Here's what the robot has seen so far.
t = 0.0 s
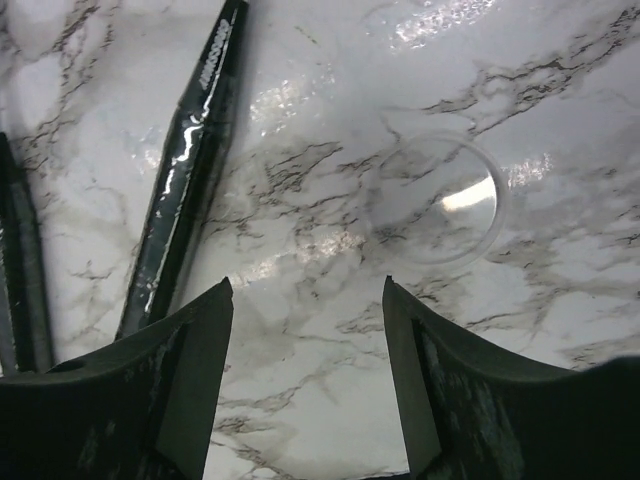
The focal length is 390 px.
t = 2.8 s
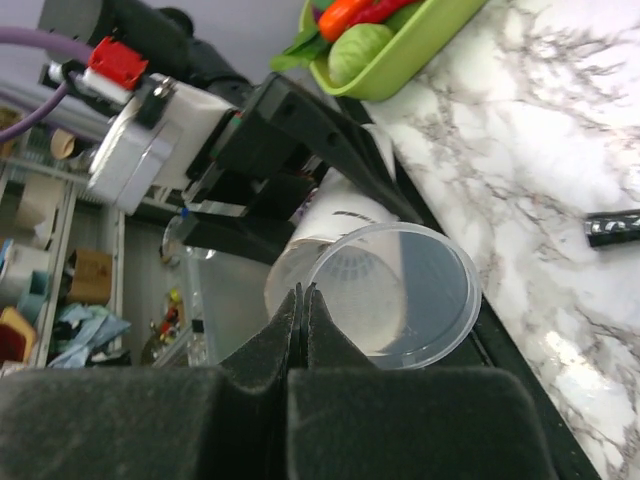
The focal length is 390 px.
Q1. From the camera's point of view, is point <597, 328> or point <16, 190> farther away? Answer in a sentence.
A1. Checking point <16, 190> against point <597, 328>, the farther from the camera turns out to be point <16, 190>.

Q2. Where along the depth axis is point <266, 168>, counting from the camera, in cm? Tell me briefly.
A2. The picture puts point <266, 168> at a depth of 24.6 centimeters.

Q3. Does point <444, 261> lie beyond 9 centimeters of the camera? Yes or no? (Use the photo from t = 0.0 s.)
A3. Yes.

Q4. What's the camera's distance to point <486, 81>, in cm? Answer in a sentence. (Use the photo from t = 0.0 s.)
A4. From where the picture was taken, point <486, 81> is about 16.1 centimeters away.

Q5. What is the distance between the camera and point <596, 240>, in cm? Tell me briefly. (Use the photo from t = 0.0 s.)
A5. Point <596, 240> appears at a camera distance of 17.6 centimeters.

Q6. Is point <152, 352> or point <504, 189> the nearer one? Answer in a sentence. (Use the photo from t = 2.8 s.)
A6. Comparing point <152, 352> with point <504, 189>, the nearer to the camera is point <504, 189>.

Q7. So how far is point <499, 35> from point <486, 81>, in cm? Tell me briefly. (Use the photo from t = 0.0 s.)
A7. The Euclidean distance from point <499, 35> to point <486, 81> measures 1.7 centimeters.

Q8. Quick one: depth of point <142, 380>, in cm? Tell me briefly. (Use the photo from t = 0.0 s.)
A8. Point <142, 380> lies at roughly 7.4 centimeters from the camera.

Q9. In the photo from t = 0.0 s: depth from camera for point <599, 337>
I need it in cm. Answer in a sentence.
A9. Relative to the camera, point <599, 337> sits at a depth of 19.3 centimeters.

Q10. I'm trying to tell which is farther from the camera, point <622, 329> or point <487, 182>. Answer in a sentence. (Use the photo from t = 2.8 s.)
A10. Between point <622, 329> and point <487, 182>, the object deeper in the scene is point <487, 182>.

